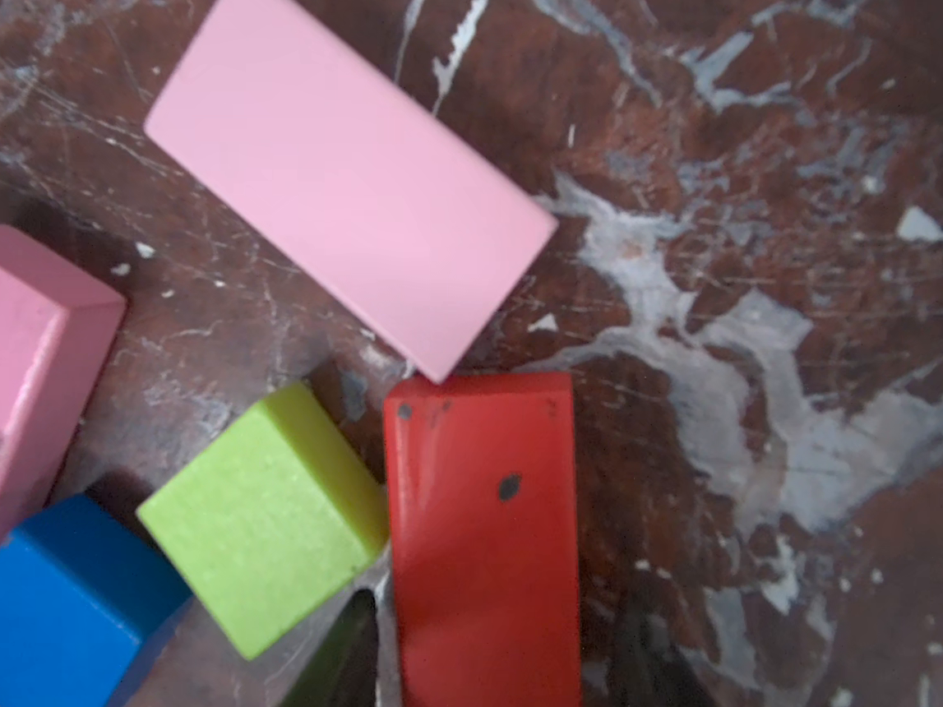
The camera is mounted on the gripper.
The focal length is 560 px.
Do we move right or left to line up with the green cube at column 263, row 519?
left
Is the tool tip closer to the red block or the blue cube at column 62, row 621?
the red block
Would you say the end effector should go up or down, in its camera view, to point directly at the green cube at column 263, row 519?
up
